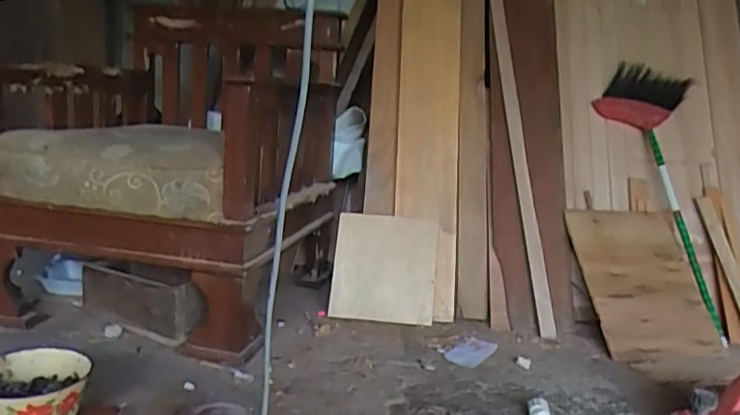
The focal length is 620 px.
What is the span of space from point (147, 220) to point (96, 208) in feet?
0.36

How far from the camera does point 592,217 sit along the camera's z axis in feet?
5.42

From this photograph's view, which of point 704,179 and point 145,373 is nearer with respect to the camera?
point 145,373

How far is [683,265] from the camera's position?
5.325 ft

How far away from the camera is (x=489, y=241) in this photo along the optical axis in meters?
1.62

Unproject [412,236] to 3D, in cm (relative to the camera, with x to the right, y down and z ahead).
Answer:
(10.5, 7.2, 150.9)

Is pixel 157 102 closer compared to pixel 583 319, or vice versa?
pixel 583 319

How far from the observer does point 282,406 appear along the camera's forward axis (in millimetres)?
1115

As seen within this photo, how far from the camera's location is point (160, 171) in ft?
3.86

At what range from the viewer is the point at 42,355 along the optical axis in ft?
3.46

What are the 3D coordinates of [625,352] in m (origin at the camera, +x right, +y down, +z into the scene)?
(0.587, 0.334, 1.426)

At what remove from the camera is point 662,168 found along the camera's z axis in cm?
173.6

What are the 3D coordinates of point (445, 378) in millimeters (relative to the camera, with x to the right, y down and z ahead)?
(156, 354, 1277)

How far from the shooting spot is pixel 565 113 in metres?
1.89

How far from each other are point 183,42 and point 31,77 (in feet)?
1.53

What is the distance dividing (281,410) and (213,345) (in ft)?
0.93

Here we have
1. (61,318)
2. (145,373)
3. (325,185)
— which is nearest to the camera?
(145,373)

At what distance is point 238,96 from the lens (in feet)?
3.80

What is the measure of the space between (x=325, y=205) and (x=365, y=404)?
0.64 metres

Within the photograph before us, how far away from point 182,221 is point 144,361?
0.30 meters

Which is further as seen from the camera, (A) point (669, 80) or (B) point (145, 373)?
(A) point (669, 80)

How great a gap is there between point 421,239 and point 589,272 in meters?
0.43

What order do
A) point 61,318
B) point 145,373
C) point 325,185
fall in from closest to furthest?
point 145,373, point 61,318, point 325,185
